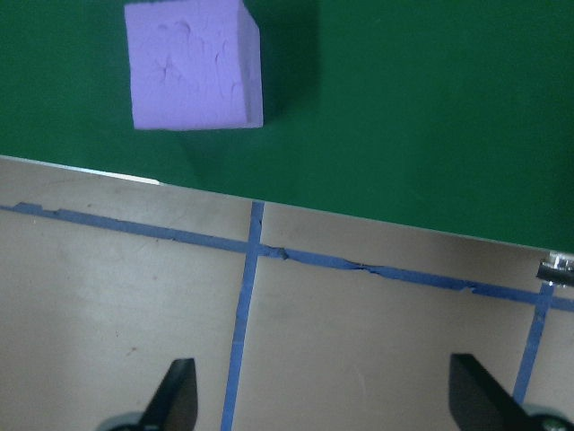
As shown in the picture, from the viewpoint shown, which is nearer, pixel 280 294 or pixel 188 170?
pixel 188 170

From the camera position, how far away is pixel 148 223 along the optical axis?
1.184 ft

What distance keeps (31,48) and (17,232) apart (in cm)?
17.8

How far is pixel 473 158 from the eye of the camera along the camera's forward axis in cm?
25.4

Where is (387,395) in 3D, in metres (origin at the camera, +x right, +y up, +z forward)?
(0.085, -0.158, 0.362)

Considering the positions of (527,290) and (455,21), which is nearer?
(455,21)

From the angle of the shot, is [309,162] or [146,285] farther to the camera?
[146,285]

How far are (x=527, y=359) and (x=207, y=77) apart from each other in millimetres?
336

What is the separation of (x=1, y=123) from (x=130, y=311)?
184mm

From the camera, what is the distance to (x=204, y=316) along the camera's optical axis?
36.8 cm

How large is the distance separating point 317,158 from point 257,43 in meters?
0.08

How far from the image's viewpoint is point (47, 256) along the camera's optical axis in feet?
1.23

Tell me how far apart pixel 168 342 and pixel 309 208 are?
8.03 inches

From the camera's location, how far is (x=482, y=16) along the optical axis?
24.4 centimetres

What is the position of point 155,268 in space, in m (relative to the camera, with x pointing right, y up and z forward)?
(-0.119, -0.047, 0.366)

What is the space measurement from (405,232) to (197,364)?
0.22 meters

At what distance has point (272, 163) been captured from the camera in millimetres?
265

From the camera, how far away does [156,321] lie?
373 mm

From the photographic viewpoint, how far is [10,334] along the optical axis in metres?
0.39

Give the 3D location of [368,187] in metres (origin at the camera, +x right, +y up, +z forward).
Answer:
(0.049, 0.017, 0.262)

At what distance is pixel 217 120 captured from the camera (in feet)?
0.67
